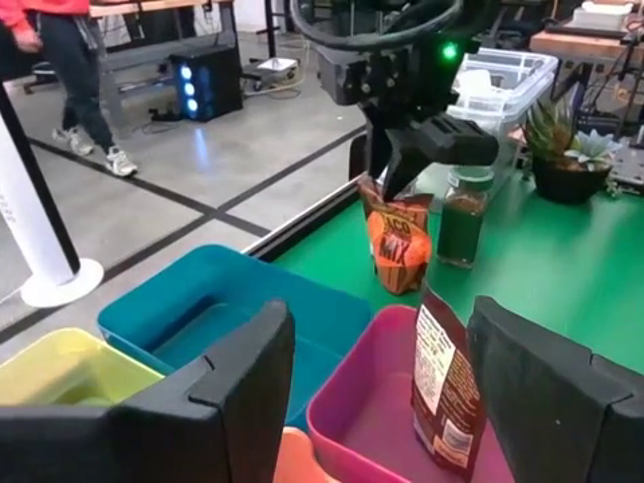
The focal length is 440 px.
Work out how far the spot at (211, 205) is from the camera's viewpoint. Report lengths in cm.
230.8 centimeters
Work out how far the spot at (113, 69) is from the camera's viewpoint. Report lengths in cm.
292.1 centimeters
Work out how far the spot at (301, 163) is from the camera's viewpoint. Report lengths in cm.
271.4 centimeters
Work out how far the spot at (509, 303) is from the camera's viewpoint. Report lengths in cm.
42.9 centimeters
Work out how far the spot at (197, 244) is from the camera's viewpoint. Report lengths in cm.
200.9 centimeters
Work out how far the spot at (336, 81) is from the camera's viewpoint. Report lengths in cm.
30.9 centimeters
